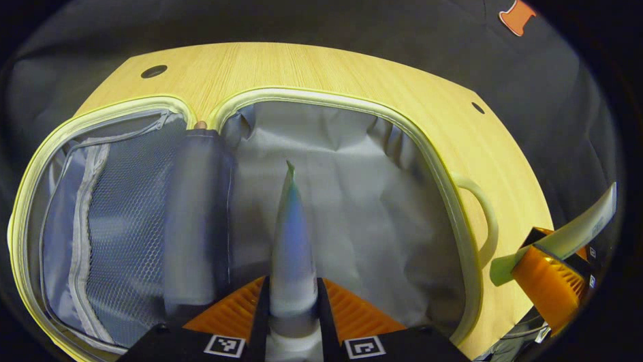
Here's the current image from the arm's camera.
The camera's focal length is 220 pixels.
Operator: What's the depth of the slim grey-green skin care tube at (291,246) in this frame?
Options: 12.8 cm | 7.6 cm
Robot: 12.8 cm
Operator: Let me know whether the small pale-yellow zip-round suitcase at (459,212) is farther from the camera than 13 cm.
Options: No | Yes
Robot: Yes
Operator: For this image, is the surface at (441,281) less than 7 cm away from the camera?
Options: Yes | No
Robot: No
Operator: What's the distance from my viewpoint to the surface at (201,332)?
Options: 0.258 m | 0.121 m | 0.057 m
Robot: 0.057 m
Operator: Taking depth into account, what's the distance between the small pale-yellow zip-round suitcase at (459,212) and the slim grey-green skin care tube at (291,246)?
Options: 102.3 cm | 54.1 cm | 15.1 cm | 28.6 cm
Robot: 15.1 cm
